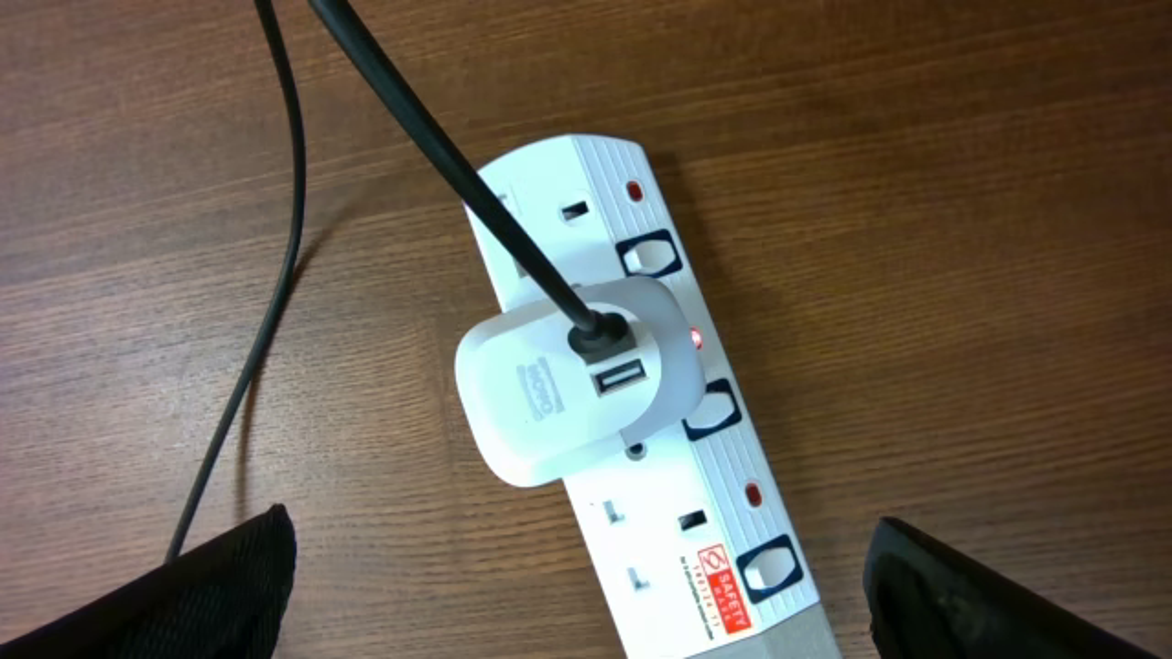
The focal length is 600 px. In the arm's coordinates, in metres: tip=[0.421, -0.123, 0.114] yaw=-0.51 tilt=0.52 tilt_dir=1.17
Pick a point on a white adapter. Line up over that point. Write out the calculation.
White adapter: at (559, 410)
Going straight down, the gripper lands at: (600, 464)
Error right in the picture ≈ -0.010 m
Error up in the picture ≈ 0.018 m
Picture right, in the arm's axes = (cos(yaw), sin(yaw)) = (cos(-0.51), sin(-0.51)) = (0.873, -0.488)
Picture up, in the arm's axes = (-sin(yaw), cos(yaw)) = (0.488, 0.873)
Move = error right × picture right + error up × picture up = -0.010 × (0.873, -0.488) + 0.018 × (0.488, 0.873) = (0.000, 0.021) m
Target = tip + move = (0.421, -0.123) + (0.000, 0.021) = (0.421, -0.102) m
Length of the move = √(0.000² + 0.021²) = 0.021 m
Lined up already (within 0.02 m)? 0.021 ≥ 0.02, so no
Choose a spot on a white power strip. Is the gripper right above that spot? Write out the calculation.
White power strip: at (689, 537)
Going straight down, the gripper lands at: (600, 464)
Error right in the picture ≈ 0.028 m
Error up in the picture ≈ -0.022 m
Picture right, in the arm's axes = (cos(yaw), sin(yaw)) = (cos(-0.51), sin(-0.51)) = (0.873, -0.488)
Picture up, in the arm's axes = (-sin(yaw), cos(yaw)) = (0.488, 0.873)
Move = error right × picture right + error up × picture up = 0.028 × (0.873, -0.488) + (-0.022) × (0.488, 0.873) = (0.014, -0.033) m
Target = tip + move = (0.421, -0.123) + (0.014, -0.033) = (0.435, -0.156) m
Length of the move = √(0.014² + (-0.033)²) = 0.036 m
Lined up (within 0.02 m)? 0.036 ≥ 0.02, so no
